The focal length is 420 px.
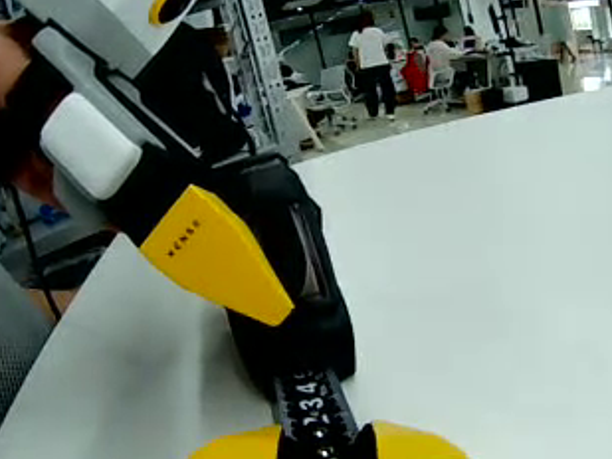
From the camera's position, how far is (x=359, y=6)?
5.461m

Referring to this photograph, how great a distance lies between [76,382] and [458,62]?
17.002 feet

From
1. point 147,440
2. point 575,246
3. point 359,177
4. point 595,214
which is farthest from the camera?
point 359,177

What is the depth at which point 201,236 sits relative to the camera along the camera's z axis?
0.131m

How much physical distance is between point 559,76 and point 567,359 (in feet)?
16.667

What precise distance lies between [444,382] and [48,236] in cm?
108.0

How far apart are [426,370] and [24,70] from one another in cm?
19.0

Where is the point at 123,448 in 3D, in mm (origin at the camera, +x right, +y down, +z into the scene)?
(-77, 90, 145)

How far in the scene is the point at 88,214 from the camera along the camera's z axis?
0.134 m

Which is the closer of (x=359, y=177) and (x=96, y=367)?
(x=96, y=367)

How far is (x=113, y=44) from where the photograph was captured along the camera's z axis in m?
0.147

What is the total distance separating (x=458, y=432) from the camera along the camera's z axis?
117 mm

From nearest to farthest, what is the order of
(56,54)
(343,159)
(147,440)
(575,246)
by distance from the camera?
(56,54) < (147,440) < (575,246) < (343,159)

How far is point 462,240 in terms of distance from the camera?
0.780 ft

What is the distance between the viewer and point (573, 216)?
224 millimetres

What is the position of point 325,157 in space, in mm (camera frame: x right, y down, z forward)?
(26, -97, 558)

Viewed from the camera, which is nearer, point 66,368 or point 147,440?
point 147,440

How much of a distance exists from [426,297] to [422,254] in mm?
46

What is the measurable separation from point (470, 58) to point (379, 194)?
16.014ft

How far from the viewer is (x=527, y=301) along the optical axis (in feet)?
0.546

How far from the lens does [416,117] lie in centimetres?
460.7

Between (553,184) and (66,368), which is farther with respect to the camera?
(553,184)

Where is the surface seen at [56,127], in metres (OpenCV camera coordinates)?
(-0.082, -0.033, 0.117)
